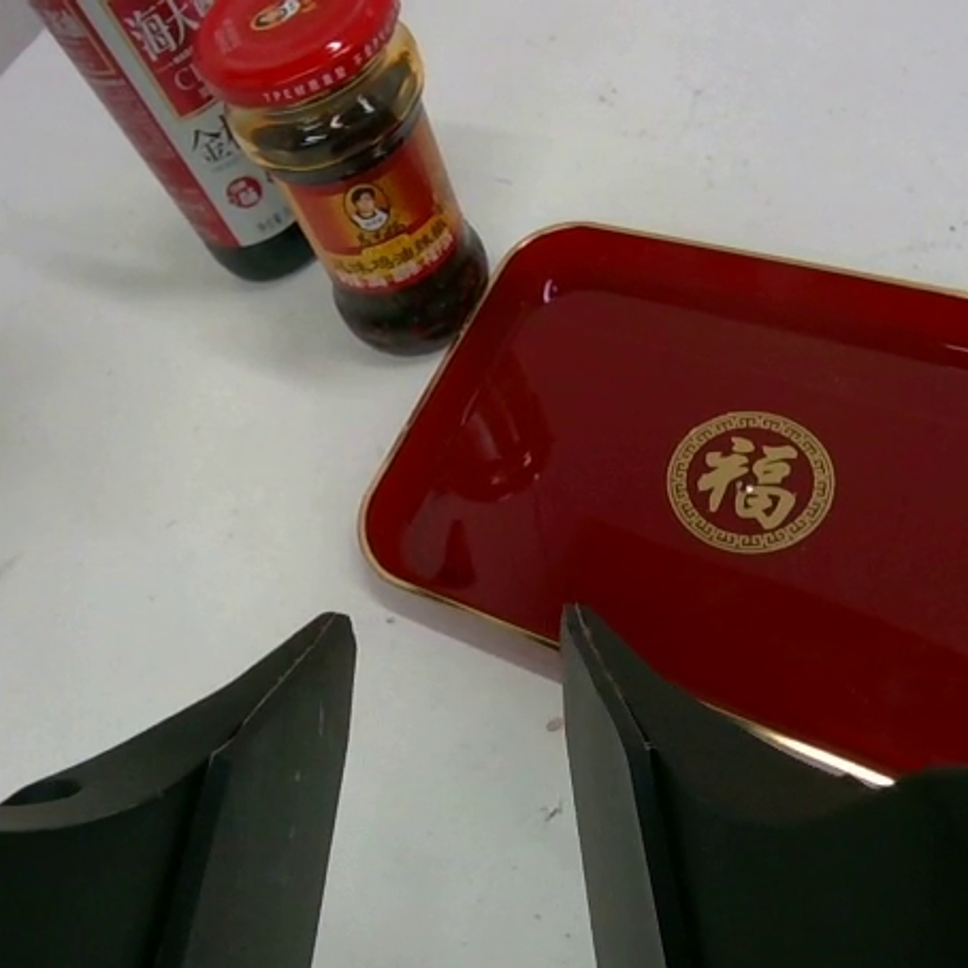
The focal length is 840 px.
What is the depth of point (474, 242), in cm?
33.9
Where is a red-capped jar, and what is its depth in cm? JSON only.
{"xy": [316, 79], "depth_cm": 23.9}
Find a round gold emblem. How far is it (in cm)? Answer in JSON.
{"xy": [751, 474], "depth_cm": 29.0}
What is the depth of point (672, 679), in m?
0.266
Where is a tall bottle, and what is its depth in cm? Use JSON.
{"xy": [131, 47], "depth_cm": 29.1}
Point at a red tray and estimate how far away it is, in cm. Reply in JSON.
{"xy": [860, 502], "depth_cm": 27.6}
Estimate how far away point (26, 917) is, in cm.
5.1
